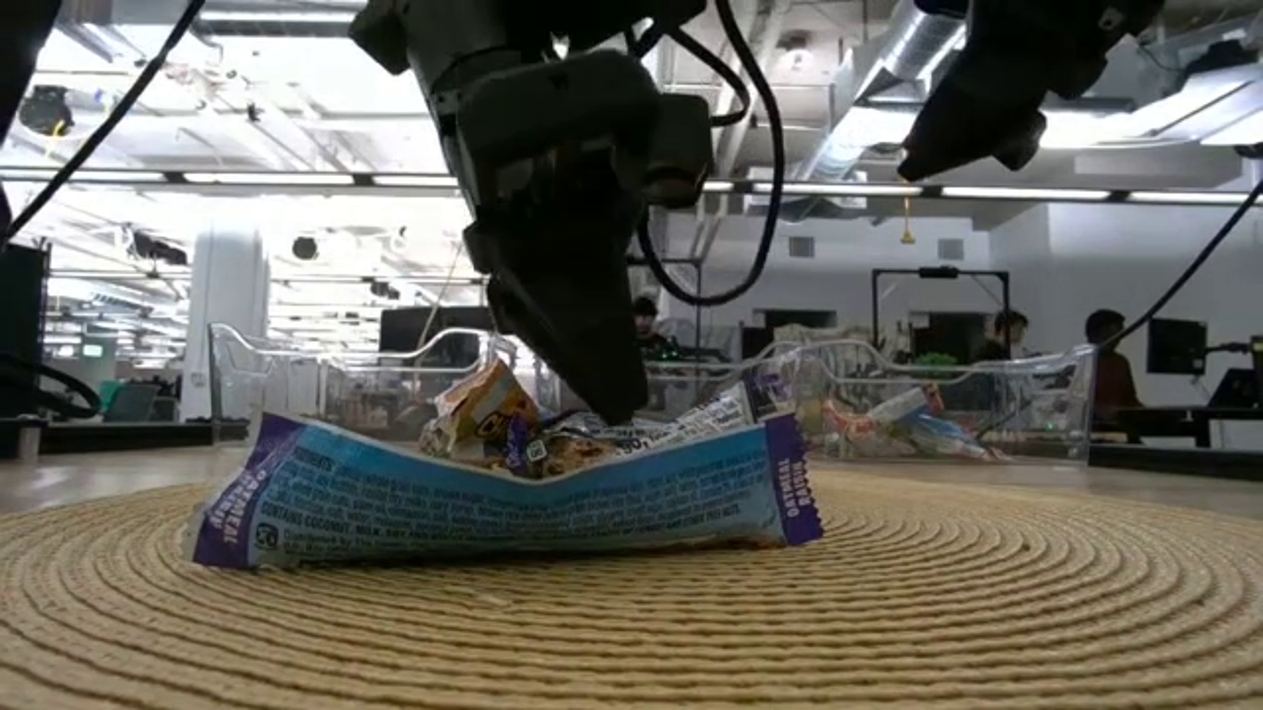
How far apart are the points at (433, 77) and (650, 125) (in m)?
0.118
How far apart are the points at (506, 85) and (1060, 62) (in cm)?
26.2
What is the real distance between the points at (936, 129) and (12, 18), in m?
0.513
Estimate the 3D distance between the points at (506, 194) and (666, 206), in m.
0.089
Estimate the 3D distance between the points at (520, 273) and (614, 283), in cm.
3.5
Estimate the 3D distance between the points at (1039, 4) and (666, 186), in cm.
18.7
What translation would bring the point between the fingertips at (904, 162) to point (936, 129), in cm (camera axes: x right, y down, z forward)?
0.7, -1.0, -2.1
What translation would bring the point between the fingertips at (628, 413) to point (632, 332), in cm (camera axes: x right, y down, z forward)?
0.2, -3.2, -2.0
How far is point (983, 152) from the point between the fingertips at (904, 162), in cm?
4.9
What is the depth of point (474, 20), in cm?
26.1
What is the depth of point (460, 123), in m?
0.183
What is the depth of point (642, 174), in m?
0.284
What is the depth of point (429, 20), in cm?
26.4
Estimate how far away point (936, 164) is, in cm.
34.9
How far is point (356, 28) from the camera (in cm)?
28.5
